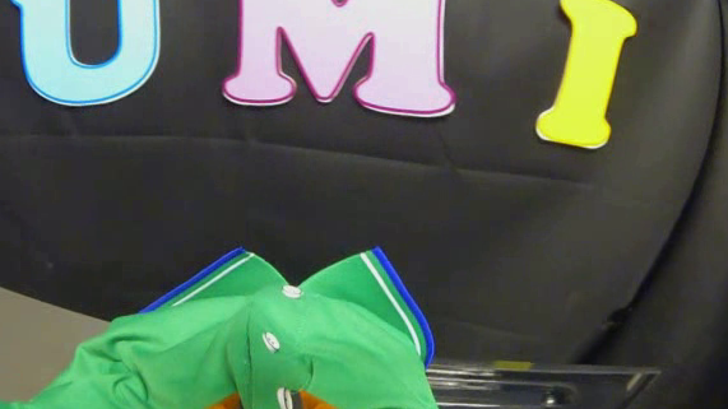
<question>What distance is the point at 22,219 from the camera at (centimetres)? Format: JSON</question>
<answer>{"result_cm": 71.8}</answer>
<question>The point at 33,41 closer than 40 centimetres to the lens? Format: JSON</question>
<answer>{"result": false}</answer>
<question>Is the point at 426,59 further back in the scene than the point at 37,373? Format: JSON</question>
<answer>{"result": true}</answer>
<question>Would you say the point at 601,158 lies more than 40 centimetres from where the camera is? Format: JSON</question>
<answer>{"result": true}</answer>
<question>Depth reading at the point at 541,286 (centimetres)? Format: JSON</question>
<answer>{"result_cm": 80.5}</answer>
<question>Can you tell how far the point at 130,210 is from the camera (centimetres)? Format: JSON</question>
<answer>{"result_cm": 72.6}</answer>
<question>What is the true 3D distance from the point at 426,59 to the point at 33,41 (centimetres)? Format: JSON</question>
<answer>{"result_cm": 72.0}</answer>
